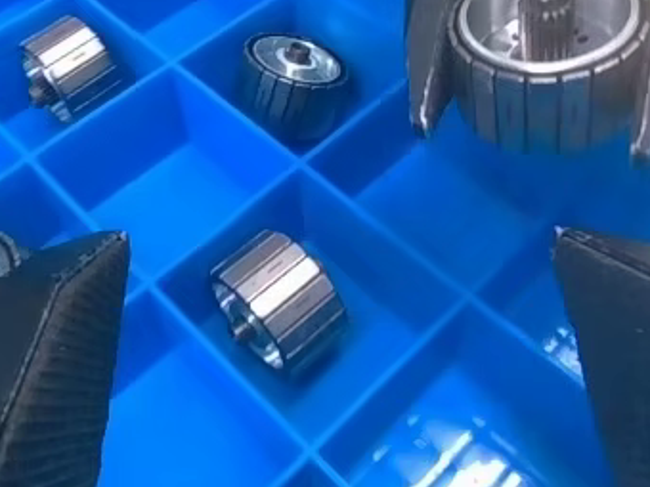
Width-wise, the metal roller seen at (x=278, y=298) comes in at three centimetres.
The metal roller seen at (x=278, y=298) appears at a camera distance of eighteen centimetres.
